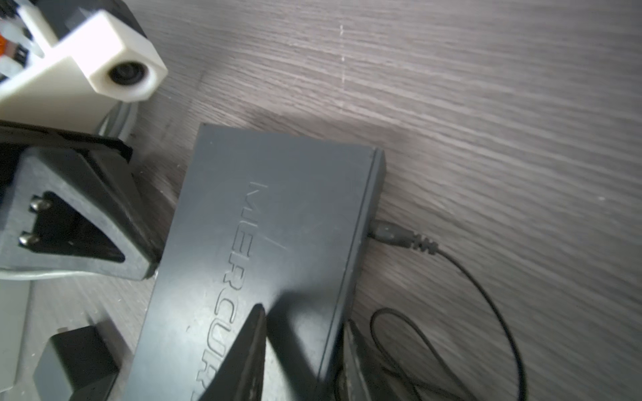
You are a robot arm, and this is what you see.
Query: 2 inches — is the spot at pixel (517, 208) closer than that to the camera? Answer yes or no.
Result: no
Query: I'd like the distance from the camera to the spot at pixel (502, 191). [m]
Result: 0.091 metres
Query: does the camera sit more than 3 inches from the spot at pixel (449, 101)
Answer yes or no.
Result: yes
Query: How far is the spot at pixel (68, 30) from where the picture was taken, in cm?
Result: 10.9 centimetres
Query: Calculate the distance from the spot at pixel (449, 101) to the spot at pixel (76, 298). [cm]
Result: 32.0 centimetres
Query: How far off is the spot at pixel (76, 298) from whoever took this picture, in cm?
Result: 20.5 centimetres
